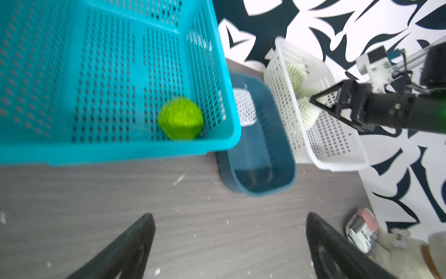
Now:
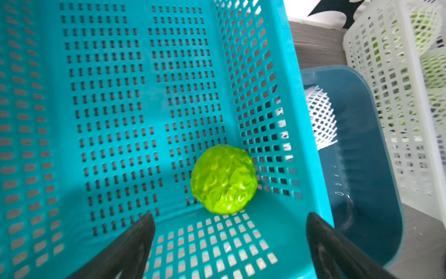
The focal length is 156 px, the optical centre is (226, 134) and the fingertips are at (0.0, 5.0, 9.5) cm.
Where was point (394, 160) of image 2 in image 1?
[291, 142]
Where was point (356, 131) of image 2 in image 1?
[268, 119]
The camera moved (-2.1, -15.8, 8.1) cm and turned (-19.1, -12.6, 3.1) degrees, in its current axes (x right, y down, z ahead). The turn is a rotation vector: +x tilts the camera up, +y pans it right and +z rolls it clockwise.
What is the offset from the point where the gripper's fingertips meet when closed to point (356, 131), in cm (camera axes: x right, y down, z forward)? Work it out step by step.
Same point in image 1: (268, 119)
Lens distortion: small
With the camera's turn undone = (268, 119) rotated by (19.1, 12.6, -3.1) degrees = (312, 54)
Parallax in y = 54 - 131 = -77 px
Pixels from centre = 54 - 134 = -80 px
Depth = (focal length × move down - pixels from centre × move ahead) / parallax = (156 × (-15.8) - (-80) × 8.1) / (-77) = (-2464.8 - (-648)) / (-77) = -1816.8 / (-77) = 23.6 cm
Right of the camera = (x - centre x) × depth / focal length = (356 - 226) × 23.6 / 156 = 19.7 cm
Down from the camera = (y - centre y) × depth / focal length = (131 - 134) × 23.6 / 156 = -0.5 cm
From the fingertips = (right, down, depth) - fingertips = (19.7, -0.5, 23.6) - (0.0, 5.0, 9.5) = (19.7, -5.5, 14.1) cm
Between the fingers? no
